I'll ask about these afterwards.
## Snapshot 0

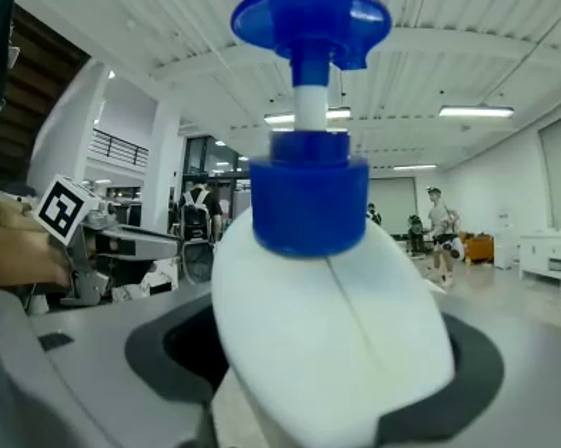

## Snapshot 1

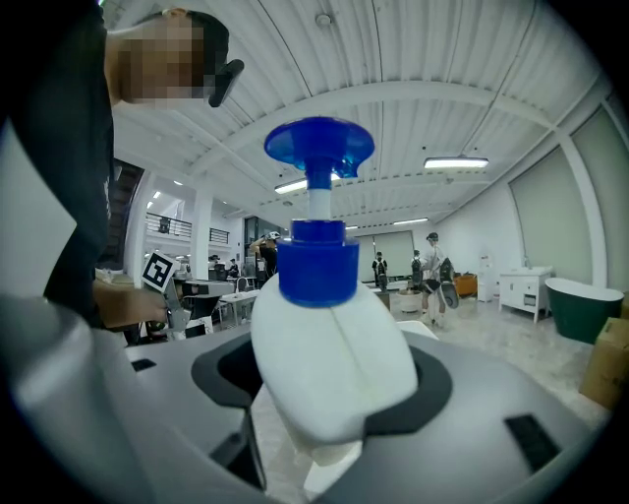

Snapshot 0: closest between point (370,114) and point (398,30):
point (398,30)
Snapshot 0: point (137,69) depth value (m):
1.76
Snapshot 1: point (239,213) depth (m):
7.99
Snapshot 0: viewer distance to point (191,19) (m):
1.17
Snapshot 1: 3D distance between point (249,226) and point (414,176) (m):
8.91
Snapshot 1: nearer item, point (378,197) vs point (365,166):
point (365,166)
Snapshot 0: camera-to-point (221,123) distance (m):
3.47
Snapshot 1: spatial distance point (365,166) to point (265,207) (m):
2.58
